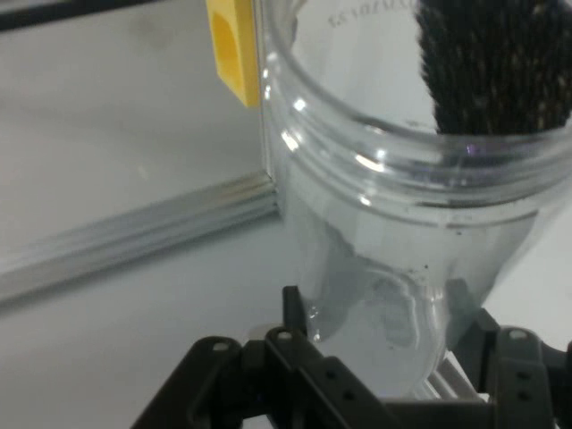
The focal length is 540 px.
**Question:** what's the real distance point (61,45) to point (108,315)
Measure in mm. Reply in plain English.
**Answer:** 981mm or so.

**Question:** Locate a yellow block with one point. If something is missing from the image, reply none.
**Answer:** (234,44)

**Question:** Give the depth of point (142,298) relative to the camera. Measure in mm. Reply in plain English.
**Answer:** I'd estimate 852mm.

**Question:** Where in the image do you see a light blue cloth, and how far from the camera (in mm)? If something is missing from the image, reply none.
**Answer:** none

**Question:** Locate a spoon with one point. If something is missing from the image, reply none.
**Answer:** none

